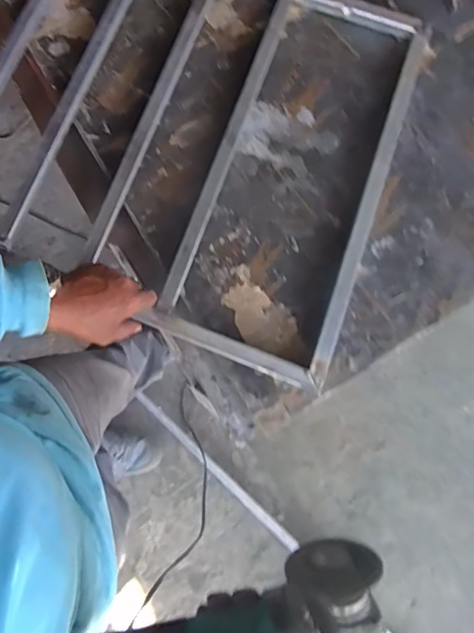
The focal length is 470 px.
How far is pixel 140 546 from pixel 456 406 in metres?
0.890

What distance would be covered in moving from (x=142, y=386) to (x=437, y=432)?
31.93 inches

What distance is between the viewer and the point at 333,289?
2.013 ft

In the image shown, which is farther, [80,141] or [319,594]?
[80,141]

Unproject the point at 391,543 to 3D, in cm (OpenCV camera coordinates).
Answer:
(36.1, 54.3, 135.0)

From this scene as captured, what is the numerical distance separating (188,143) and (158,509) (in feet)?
3.217

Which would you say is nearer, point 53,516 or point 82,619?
point 53,516

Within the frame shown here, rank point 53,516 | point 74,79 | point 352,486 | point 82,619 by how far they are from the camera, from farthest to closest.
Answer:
point 352,486 > point 74,79 > point 82,619 > point 53,516

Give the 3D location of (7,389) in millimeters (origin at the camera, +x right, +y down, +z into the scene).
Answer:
(-262, 82, 519)

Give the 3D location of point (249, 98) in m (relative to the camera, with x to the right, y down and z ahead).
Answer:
(0.016, -0.302, 0.630)

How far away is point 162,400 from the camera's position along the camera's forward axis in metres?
1.326

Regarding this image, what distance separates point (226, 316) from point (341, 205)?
0.214 m

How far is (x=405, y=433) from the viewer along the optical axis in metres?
1.376

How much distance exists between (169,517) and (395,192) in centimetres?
98.9

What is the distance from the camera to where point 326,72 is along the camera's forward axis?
26.71 inches

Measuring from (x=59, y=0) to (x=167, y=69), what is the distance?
0.212 m

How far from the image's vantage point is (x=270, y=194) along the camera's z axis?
0.643m

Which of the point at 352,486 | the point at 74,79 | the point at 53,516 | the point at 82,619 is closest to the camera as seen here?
the point at 53,516

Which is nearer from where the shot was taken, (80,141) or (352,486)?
(80,141)

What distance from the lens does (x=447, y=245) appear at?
67.1 centimetres

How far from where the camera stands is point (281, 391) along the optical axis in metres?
0.615

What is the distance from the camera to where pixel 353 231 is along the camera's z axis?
2.040ft

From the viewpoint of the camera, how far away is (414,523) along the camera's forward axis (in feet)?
4.492
